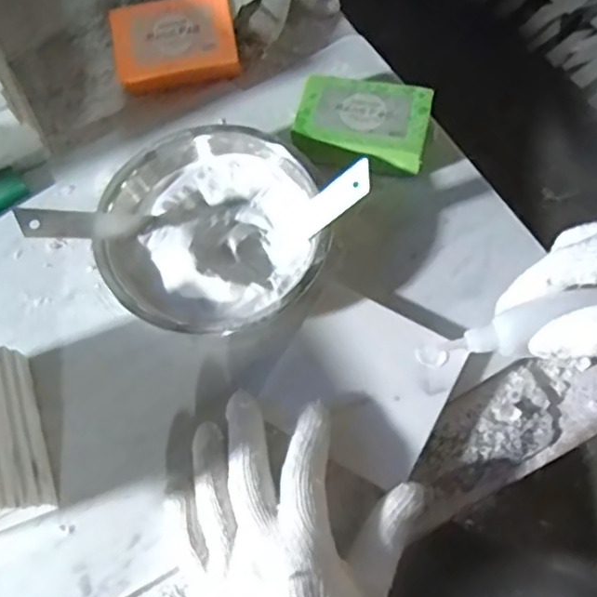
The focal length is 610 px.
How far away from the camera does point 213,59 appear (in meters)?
0.47

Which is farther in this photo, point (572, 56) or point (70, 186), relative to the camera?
point (572, 56)

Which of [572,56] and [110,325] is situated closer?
[110,325]

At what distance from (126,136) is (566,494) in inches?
40.11

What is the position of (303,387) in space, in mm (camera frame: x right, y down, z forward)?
(3, 55, 374)

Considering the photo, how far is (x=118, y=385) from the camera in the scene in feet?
1.29

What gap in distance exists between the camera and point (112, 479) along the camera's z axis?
0.37m

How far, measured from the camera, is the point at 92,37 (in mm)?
520

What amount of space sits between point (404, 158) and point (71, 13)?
334 millimetres

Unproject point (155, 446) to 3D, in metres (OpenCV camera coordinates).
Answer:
(-0.089, 0.092, 0.375)

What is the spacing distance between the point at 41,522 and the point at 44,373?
0.302ft

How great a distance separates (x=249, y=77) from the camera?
0.49m

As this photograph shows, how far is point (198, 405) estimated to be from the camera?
381mm

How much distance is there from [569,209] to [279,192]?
1.14 m

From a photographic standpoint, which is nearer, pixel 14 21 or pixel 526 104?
pixel 14 21

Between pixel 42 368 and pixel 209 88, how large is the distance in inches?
9.92

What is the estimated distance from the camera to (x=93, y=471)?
0.37m

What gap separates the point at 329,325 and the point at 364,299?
28mm

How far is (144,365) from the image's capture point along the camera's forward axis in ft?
1.30

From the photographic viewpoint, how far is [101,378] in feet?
1.29

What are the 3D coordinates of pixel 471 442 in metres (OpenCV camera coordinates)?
(0.107, 0.088, 0.372)

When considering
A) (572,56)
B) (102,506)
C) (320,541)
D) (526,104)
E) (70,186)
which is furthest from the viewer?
(526,104)

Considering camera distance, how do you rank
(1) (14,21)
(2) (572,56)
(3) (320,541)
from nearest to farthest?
(3) (320,541), (1) (14,21), (2) (572,56)
